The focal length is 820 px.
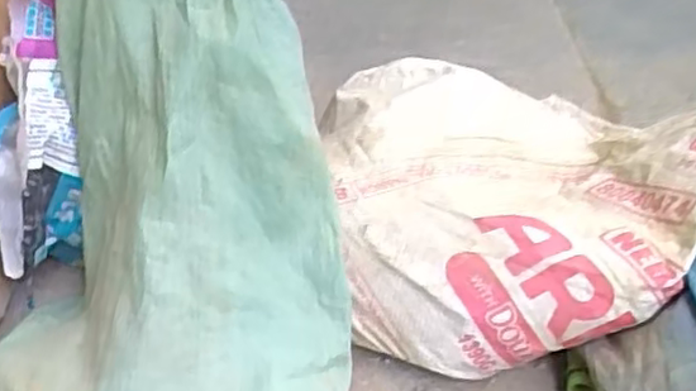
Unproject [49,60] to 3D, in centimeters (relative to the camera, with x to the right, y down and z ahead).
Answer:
(-27.7, -12.6, 74.4)

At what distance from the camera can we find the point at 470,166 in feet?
2.760

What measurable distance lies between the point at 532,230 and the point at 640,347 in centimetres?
13.2

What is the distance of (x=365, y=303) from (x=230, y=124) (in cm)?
20.9

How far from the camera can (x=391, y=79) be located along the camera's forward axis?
36.73 inches

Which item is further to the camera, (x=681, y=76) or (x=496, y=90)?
(x=681, y=76)

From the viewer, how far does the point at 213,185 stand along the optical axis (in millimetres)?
708

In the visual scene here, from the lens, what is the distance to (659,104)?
1165mm

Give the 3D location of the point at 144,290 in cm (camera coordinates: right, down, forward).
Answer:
(-16.7, 7.8, 66.7)

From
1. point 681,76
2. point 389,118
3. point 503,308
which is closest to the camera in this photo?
point 503,308

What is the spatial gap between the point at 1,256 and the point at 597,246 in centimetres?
56.0

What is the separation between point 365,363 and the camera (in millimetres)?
784

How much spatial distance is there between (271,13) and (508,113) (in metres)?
0.298

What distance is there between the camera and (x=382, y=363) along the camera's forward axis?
2.576 feet

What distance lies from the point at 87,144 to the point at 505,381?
44.4cm

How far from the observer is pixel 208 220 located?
0.705m

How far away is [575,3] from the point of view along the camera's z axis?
4.254 feet

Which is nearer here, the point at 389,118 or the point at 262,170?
the point at 262,170

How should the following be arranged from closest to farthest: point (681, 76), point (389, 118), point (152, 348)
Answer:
point (152, 348) → point (389, 118) → point (681, 76)

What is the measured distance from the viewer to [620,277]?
0.714m

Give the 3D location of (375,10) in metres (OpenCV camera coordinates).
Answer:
(0.041, -0.283, 1.253)

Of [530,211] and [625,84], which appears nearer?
[530,211]

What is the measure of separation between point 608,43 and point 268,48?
653 mm
